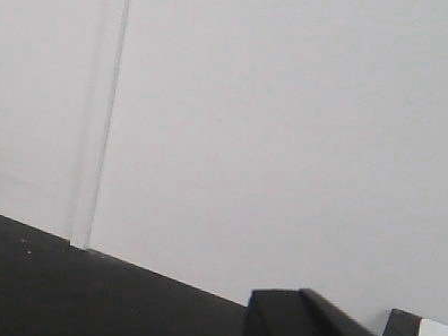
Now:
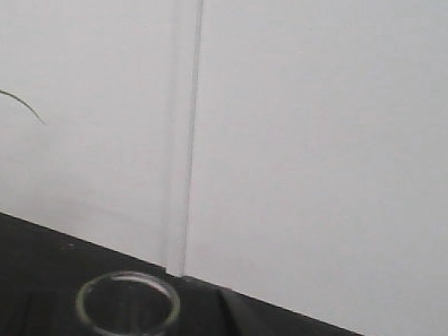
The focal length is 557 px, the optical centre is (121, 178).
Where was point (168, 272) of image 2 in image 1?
[72, 244]
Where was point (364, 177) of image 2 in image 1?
[271, 151]
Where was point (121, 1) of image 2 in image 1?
out of view
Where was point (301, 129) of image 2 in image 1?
[216, 102]
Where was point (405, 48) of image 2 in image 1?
[317, 28]
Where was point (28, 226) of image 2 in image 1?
out of view
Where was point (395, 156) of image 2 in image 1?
[300, 132]
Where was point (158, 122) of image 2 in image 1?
[78, 88]
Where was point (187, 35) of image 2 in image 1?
[116, 0]
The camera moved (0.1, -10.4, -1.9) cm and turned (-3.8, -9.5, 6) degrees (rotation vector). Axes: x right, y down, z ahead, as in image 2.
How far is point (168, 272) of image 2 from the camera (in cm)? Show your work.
Match in image 1: (72, 244)
Lens distortion: small
Corrected for the turn = (72, 244) rotated by (3.8, 9.5, -6) degrees = (170, 207)
Parallax in y = 207 - 272 = -65 px
Pixels from centre = 207 - 178 = 29 px
Depth = (focal length · move down - pixels from centre · move ahead) / parallax = (557 · (-10.4) - 29 · (-1.9)) / (-65) = (-5792.8 - (-55.1)) / (-65) = -5737.7 / (-65) = 88.3 cm
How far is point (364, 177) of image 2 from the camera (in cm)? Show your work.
Match in image 1: (271, 151)
Lens distortion: small
Corrected for the turn = (271, 151) rotated by (3.8, 9.5, -6) degrees = (371, 89)
Parallax in y = 89 - 177 = -88 px
Pixels from centre = 89 - 178 = -89 px
Depth = (focal length · move down - pixels from centre · move ahead) / parallax = (557 · (-10.4) - (-89) · (-1.9)) / (-88) = (-5792.8 - 169.1) / (-88) = -5961.9 / (-88) = 67.7 cm
